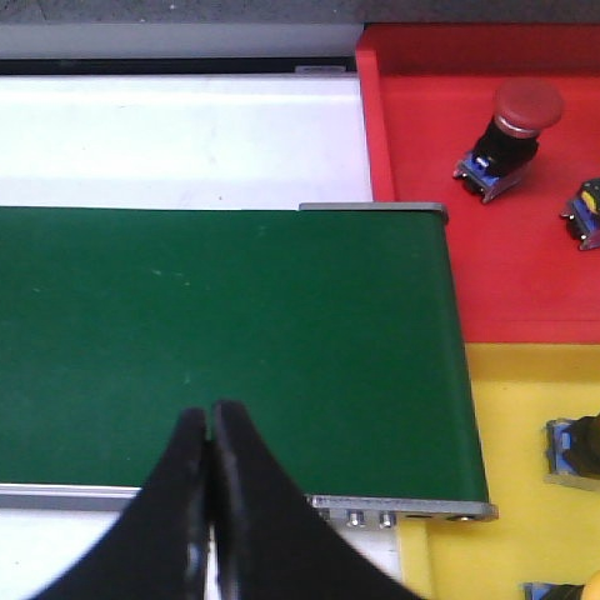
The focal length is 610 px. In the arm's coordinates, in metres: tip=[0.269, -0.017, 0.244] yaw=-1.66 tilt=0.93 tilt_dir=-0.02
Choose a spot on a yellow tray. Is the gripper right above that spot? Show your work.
Yellow tray: pixel (551, 531)
Spot straight below the gripper: (255, 571)
Error right in the image ≈ 0.147 m
Error up in the image ≈ 0.021 m
Image right, in the arm's axes = (cos(yaw), sin(yaw)) = (cos(-1.66), sin(-1.66)) = (-0.089, -0.996)
Image up, in the arm's axes = (-sin(yaw), cos(yaw)) = (0.996, -0.089)
Move = error right · image right + error up · image up = 0.147 · (-0.089, -0.996) + 0.021 · (0.996, -0.089) = (0.008, -0.148) m
Target = tip + move = (0.269, -0.017) + (0.008, -0.148) = (0.277, -0.165) m
Distance to move = √(0.008² + (-0.148)²) = 0.148 m
Lined up (within 0.02 m)? 0.148 ≥ 0.02, so no
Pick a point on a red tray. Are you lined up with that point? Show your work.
Red tray: pixel (526, 286)
Spot straight below the gripper: (255, 571)
Error right in the image ≈ 0.172 m
Error up in the image ≈ 0.159 m
Image right, in the arm's axes = (cos(yaw), sin(yaw)) = (cos(-1.66), sin(-1.66)) = (-0.089, -0.996)
Image up, in the arm's axes = (-sin(yaw), cos(yaw)) = (0.996, -0.089)
Move = error right · image right + error up · image up = 0.172 · (-0.089, -0.996) + 0.159 · (0.996, -0.089) = (0.143, -0.185) m
Target = tip + move = (0.269, -0.017) + (0.143, -0.185) = (0.412, -0.202) m
Distance to move = √(0.143² + (-0.185)²) = 0.234 m
Lined up (within 0.02 m)? 0.234 ≥ 0.02, so no
